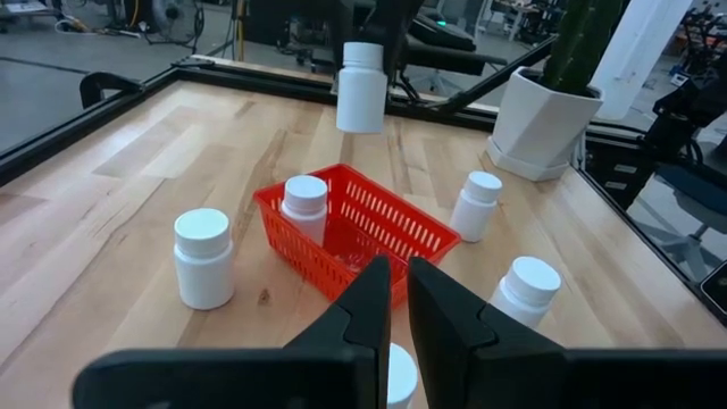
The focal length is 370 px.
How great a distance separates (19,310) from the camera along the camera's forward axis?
0.254 metres

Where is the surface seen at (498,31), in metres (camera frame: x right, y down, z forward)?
(1.770, -2.378, 4.918)

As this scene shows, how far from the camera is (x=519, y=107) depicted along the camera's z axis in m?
0.535

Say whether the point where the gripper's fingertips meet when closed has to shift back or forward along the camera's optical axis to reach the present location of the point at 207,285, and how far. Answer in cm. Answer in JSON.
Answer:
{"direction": "forward", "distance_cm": 15.5}

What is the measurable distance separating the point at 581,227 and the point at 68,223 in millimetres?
568

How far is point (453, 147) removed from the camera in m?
0.624

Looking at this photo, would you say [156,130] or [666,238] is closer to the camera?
[156,130]

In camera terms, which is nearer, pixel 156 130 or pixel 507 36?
pixel 156 130

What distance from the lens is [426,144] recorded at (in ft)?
2.017

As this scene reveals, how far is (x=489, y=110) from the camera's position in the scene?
761mm

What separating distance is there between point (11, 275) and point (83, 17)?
460.2 centimetres

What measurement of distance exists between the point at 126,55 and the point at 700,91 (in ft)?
13.342

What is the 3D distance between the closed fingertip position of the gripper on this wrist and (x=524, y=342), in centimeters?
5.3

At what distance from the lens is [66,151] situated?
0.423m

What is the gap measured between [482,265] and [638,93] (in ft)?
15.180

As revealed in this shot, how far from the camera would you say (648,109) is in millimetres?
3717

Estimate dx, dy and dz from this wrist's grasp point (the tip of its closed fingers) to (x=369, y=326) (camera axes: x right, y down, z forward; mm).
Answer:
(-10, 2, -45)

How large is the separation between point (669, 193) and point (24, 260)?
121.39 inches

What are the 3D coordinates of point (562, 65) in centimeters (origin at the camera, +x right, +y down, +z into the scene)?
(27.3, -19.8, 50.8)

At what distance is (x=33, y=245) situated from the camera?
0.301m

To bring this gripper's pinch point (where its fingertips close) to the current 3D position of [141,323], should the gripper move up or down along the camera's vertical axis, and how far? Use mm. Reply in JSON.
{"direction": "down", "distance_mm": 64}

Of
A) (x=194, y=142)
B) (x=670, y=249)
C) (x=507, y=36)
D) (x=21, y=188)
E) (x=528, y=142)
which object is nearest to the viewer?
(x=21, y=188)

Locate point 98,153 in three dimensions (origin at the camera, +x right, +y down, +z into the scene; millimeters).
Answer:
(-317, -64, 429)

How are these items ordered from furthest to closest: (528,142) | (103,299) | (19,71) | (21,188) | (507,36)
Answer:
(507,36) > (19,71) > (528,142) > (21,188) > (103,299)

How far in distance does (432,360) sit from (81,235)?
0.359m

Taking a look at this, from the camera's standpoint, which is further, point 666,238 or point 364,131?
point 666,238

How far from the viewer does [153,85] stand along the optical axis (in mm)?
598
